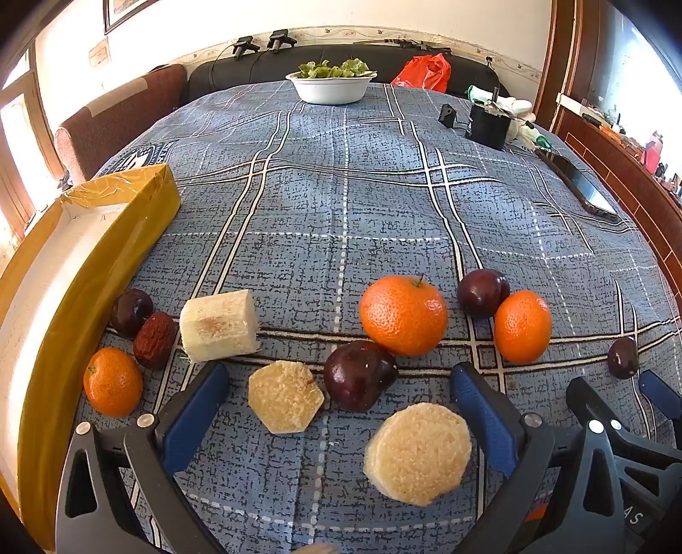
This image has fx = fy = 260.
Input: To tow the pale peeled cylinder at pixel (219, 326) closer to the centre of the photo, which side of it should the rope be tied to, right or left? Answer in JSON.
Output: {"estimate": "right"}
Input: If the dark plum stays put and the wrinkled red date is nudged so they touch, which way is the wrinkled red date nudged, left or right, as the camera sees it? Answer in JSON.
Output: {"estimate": "right"}
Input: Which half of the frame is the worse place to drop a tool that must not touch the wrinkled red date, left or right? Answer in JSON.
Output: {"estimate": "left"}
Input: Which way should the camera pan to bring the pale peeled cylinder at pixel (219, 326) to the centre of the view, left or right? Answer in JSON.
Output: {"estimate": "left"}
